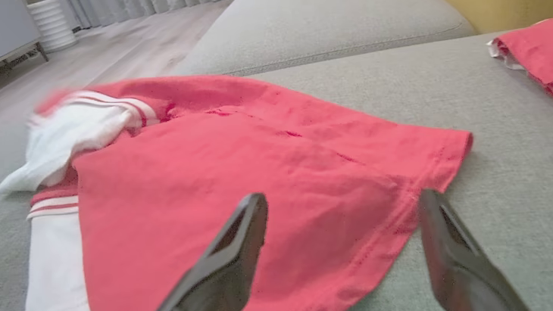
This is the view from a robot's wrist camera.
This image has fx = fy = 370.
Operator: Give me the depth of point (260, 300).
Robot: 16 cm
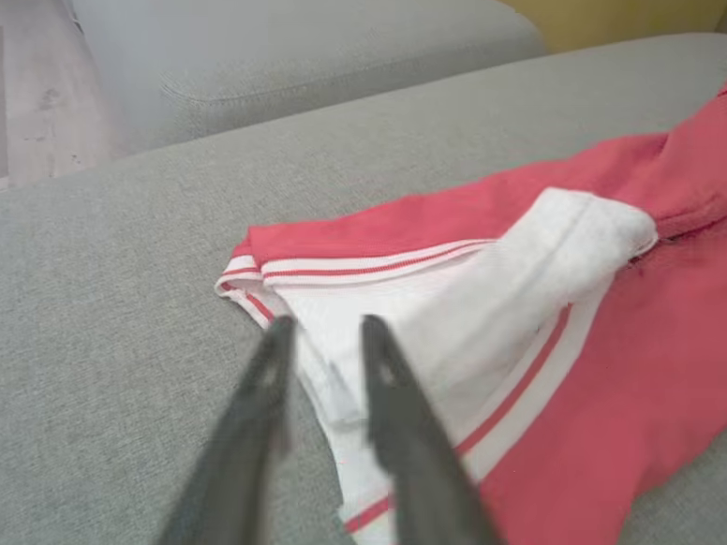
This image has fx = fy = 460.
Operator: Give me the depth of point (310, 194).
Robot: 27 cm
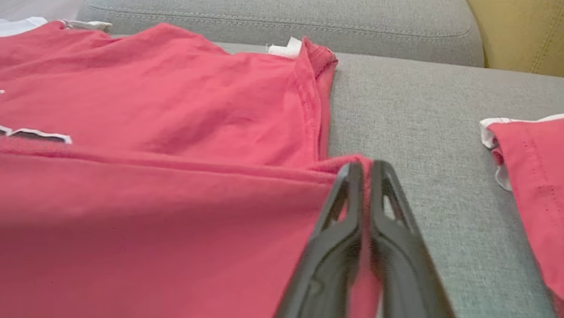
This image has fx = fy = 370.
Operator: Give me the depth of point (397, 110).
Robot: 24 cm
